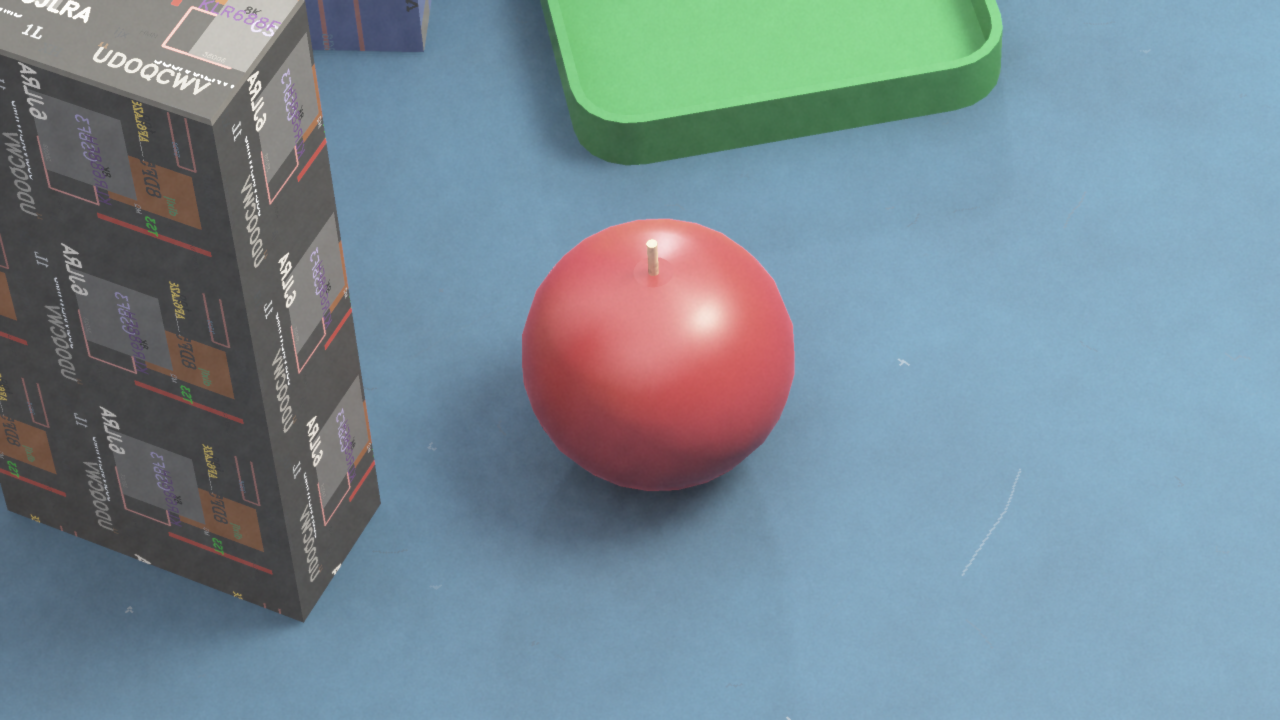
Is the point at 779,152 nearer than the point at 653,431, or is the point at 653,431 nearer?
the point at 653,431

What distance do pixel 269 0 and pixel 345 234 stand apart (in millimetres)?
197

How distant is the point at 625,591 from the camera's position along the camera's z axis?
3.000 ft

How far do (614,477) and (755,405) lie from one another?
0.04 m

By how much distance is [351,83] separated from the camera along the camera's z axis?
1026mm

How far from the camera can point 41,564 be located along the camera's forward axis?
92.7 centimetres

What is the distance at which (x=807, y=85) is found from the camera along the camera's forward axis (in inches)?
39.94

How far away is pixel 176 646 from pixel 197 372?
0.293ft

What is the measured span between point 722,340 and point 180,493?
13.2 cm

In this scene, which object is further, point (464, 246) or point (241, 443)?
point (464, 246)

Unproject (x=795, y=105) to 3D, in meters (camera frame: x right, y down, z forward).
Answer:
(0.041, -0.067, 0.997)

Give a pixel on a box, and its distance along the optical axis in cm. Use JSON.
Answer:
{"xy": [178, 294], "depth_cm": 83.0}

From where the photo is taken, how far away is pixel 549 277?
913 mm

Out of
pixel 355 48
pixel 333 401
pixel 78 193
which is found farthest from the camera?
pixel 355 48

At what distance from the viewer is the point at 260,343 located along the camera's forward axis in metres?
0.83

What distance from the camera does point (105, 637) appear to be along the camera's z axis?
0.91 meters

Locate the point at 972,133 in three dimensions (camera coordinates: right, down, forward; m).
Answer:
(0.088, -0.060, 1.005)

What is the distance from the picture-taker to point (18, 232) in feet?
2.76
